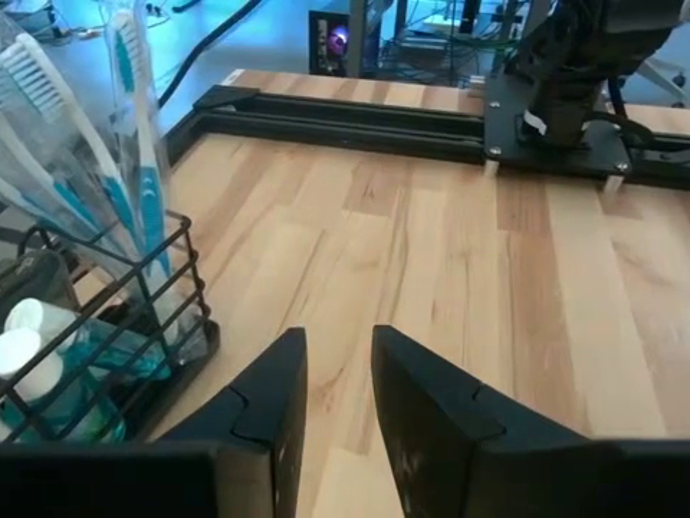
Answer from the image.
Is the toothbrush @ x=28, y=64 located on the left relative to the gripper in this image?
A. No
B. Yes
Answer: B. Yes
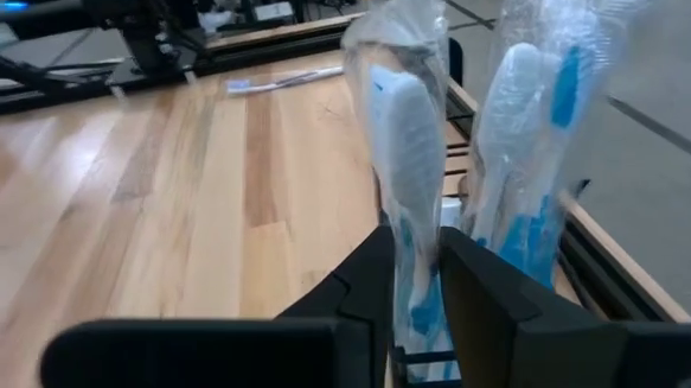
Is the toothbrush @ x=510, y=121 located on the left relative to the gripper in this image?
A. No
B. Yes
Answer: A. No
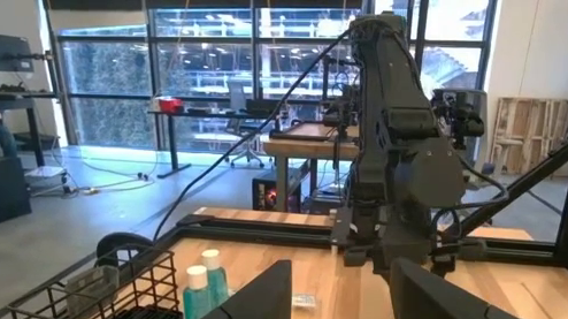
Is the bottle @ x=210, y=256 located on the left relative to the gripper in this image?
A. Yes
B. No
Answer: A. Yes
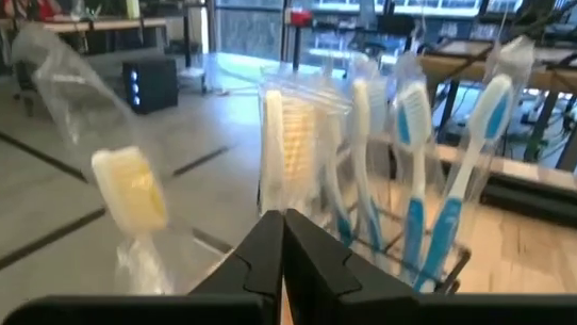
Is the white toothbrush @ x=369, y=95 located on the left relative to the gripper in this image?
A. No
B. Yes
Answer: A. No
